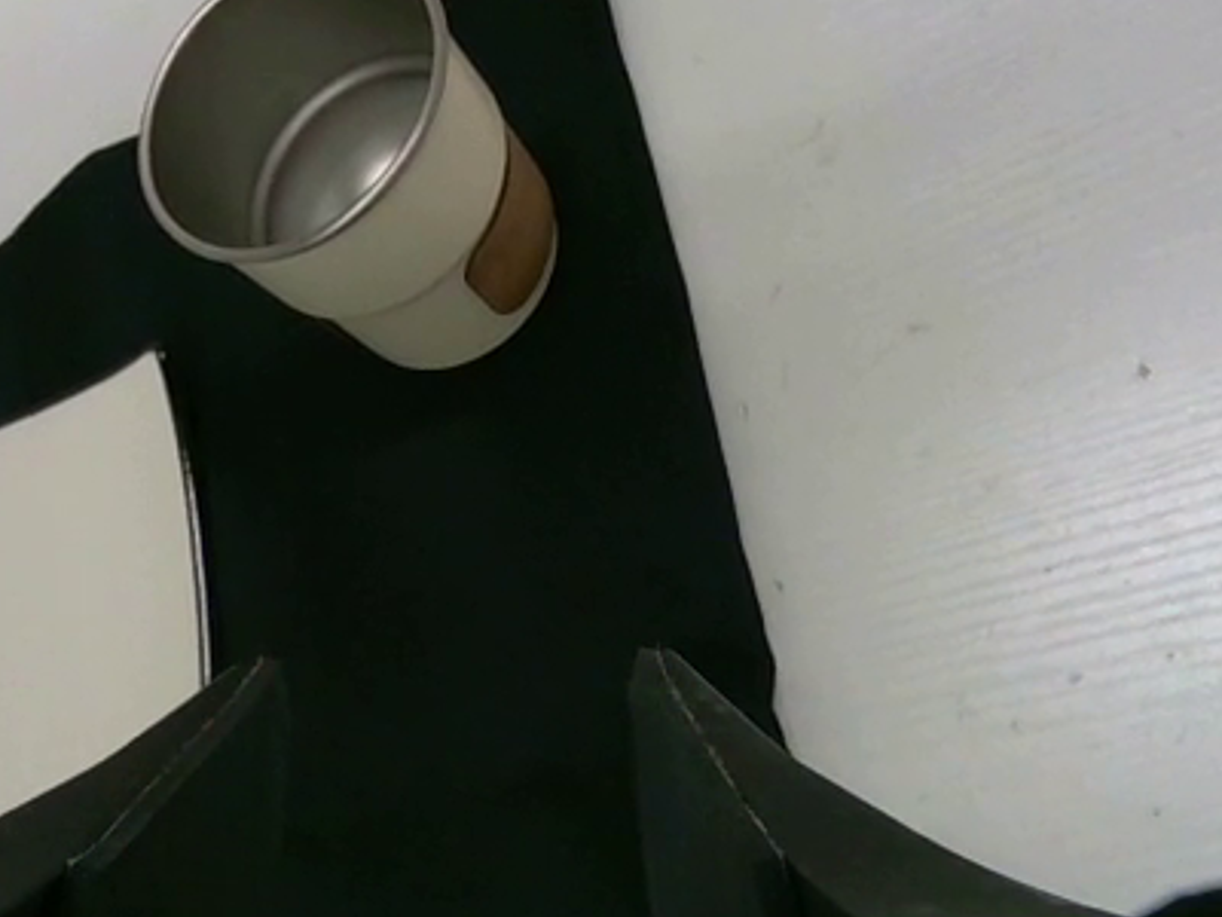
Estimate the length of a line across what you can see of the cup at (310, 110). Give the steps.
Physical size: about 10.2 cm
Edge pixels: (177, 36), (555, 248)
Apparent size = sqrt((555 - 177)^2 + (248 - 36)^2) = 433 px
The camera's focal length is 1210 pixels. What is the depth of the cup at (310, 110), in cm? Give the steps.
Depth = focal length * physical size / apparent size = 1210 * 10.2 / 433 = 28.5 cm
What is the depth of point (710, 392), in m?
0.29
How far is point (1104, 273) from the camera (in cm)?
25.3
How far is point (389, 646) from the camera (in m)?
0.31
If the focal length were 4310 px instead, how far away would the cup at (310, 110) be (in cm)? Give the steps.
Depth = focal length * physical size / apparent size = 4310 * 10.2 / 433 = 101.5 cm
